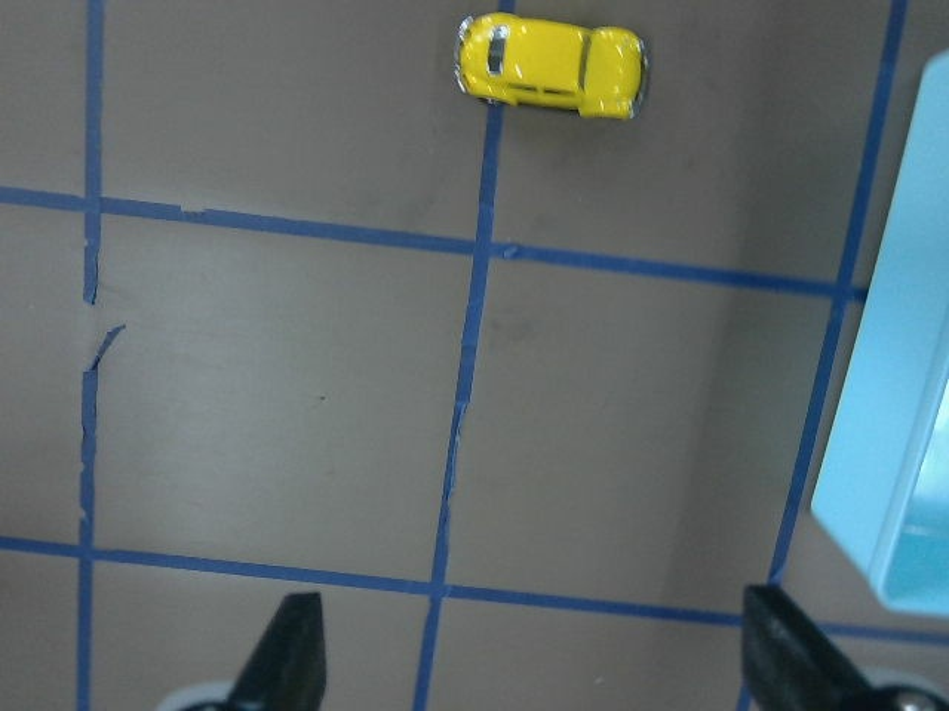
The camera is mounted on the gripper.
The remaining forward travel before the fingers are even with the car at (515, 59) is 0.252 metres.
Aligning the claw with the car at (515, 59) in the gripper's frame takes 0.009 metres to the right and 0.206 metres up.
